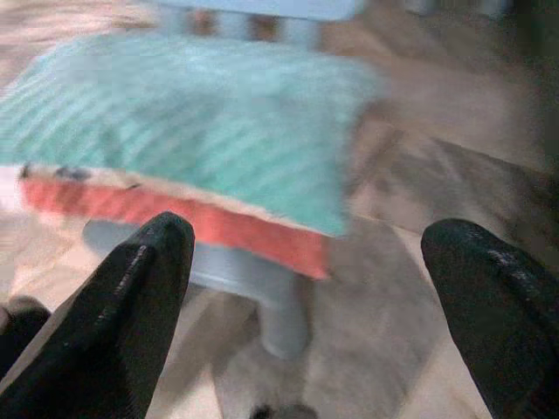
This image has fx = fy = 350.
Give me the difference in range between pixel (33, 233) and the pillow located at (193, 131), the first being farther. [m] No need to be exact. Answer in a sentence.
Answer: Pixel (33, 233) is more remote from the camera than the pillow located at (193, 131) by 0.53 metres.
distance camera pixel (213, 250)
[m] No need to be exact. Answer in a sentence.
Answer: The camera sees pixel (213, 250) at a depth of 0.44 metres.
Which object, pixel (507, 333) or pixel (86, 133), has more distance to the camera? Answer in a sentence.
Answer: Between pixel (507, 333) and pixel (86, 133), the more distant from the lens is pixel (86, 133).
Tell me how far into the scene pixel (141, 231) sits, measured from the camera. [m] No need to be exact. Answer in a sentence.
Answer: Relative to the camera, pixel (141, 231) sits at a depth of 0.08 metres.
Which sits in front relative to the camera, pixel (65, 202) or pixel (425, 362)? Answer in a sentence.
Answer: In this photo, of pixel (65, 202) and pixel (425, 362), the one closer to the camera is pixel (65, 202).
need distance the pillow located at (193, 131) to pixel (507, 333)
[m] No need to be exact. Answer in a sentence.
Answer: Going straight from the pillow located at (193, 131) to pixel (507, 333) covers 0.31 metres.
